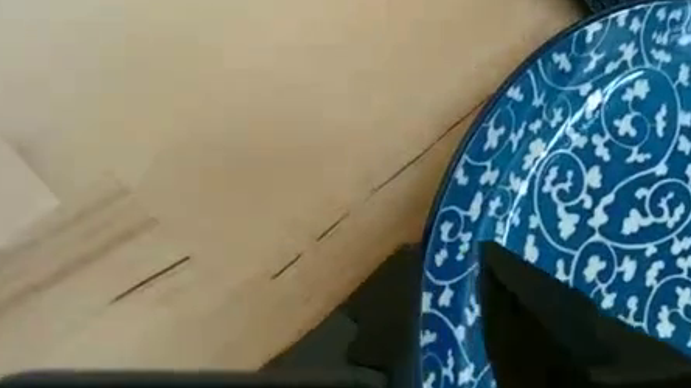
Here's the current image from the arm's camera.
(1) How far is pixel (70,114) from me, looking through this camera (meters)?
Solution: 0.145
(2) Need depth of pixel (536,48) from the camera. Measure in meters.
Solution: 0.163
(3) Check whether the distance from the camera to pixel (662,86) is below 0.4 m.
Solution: yes
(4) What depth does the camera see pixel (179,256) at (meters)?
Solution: 0.151
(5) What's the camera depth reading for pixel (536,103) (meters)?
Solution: 0.151
